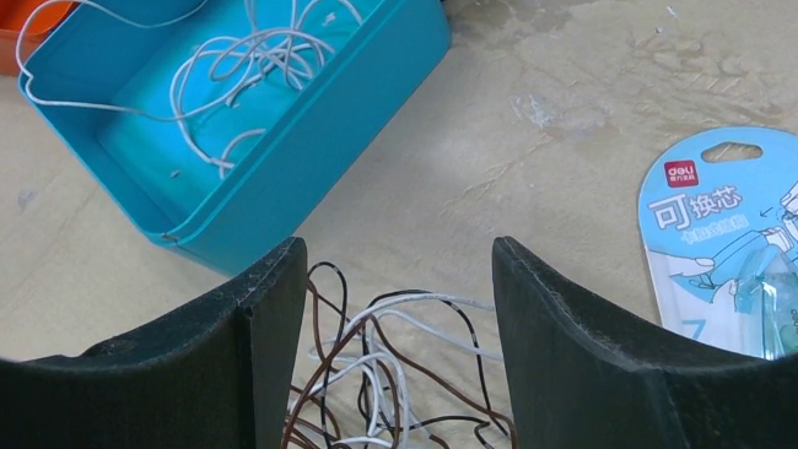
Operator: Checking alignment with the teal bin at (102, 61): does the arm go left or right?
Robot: Left for the teal bin at (102, 61).
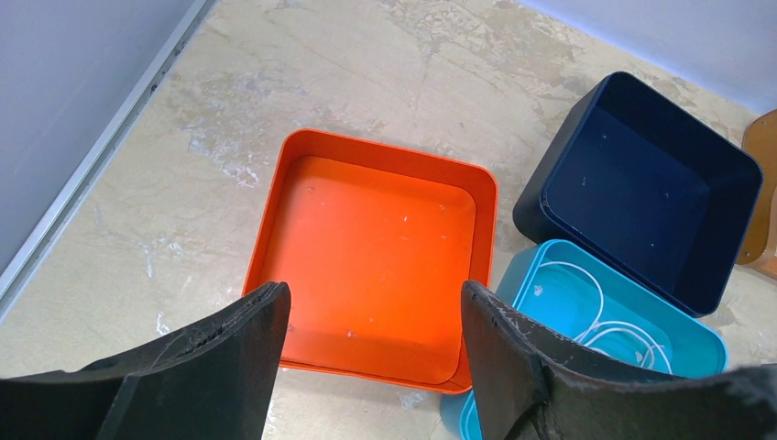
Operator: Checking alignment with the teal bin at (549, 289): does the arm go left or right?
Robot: Right for the teal bin at (549, 289).
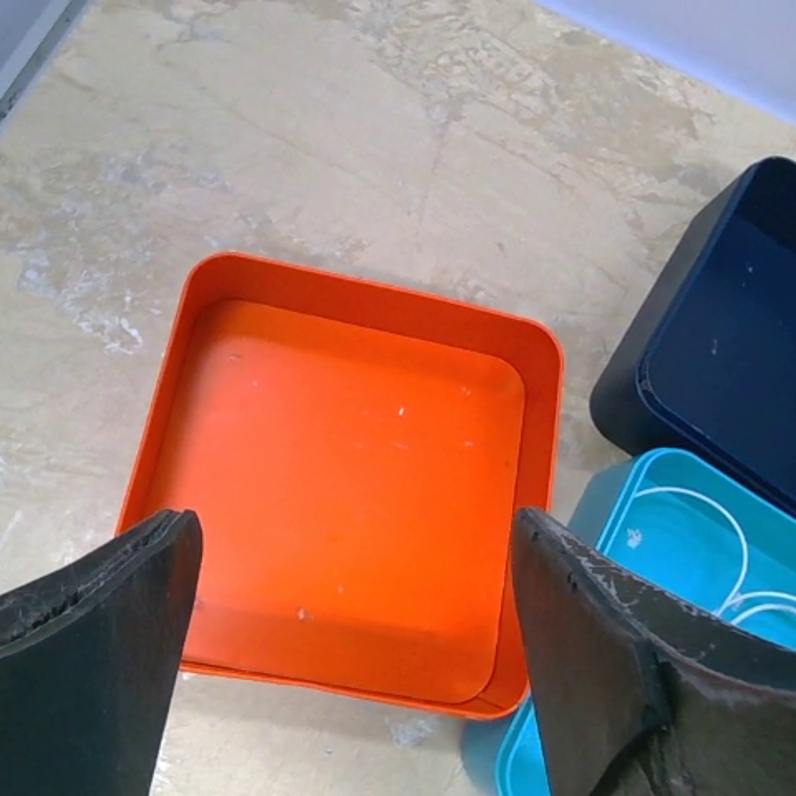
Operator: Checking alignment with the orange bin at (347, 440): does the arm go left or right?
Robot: Left for the orange bin at (347, 440).
